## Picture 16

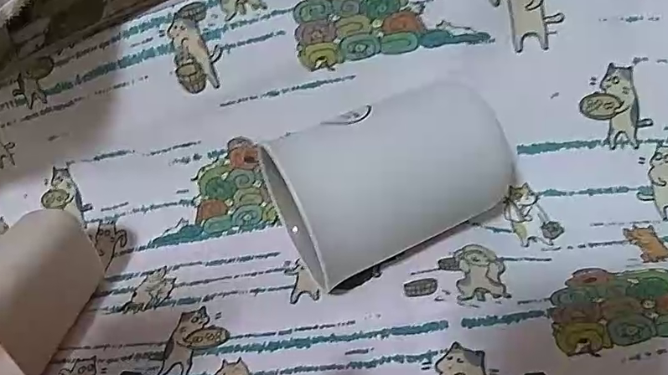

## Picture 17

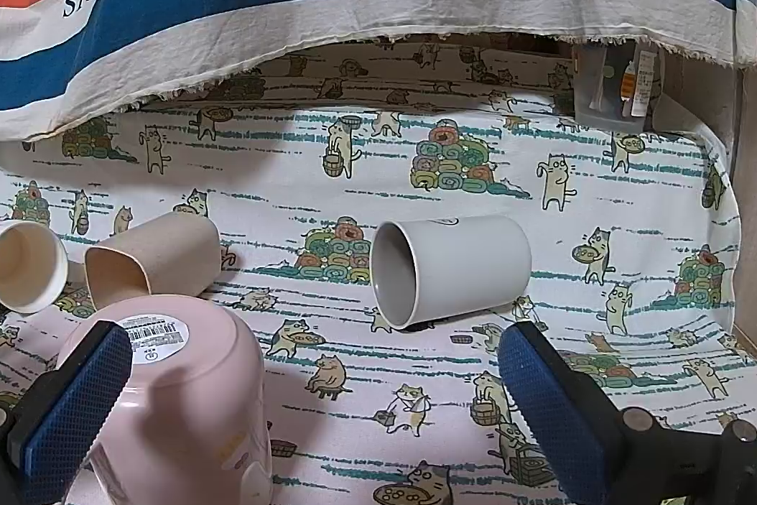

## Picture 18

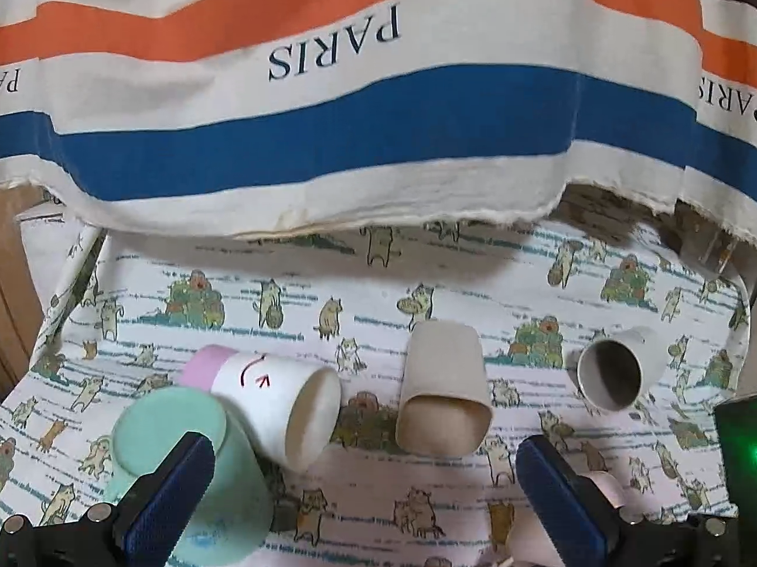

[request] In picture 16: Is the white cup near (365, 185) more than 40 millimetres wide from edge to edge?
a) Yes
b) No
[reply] a) Yes
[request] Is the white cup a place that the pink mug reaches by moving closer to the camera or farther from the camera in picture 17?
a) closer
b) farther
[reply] b) farther
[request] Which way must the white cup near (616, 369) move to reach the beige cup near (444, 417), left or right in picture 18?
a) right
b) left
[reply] b) left
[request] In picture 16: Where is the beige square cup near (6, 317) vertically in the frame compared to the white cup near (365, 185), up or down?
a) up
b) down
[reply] b) down
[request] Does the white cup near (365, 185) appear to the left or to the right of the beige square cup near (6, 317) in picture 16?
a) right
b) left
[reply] a) right
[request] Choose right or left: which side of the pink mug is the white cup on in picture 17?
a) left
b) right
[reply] b) right
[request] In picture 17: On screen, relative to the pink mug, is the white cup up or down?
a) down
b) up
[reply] b) up
